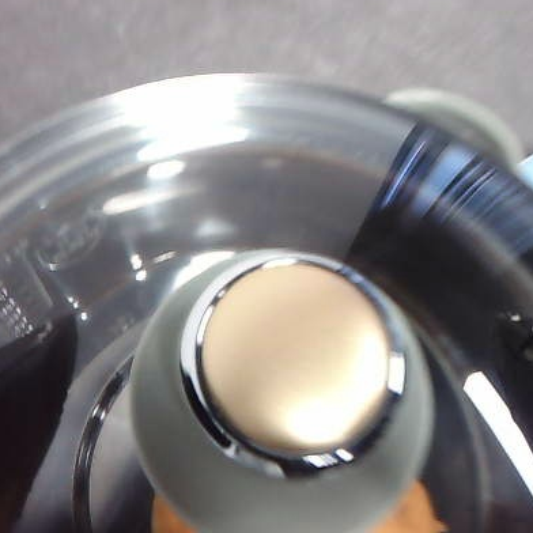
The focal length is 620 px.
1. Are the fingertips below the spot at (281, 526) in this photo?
no
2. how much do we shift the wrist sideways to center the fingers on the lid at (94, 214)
68 mm to the left
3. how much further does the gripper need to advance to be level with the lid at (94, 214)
90 mm
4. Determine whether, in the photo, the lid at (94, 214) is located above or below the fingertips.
above
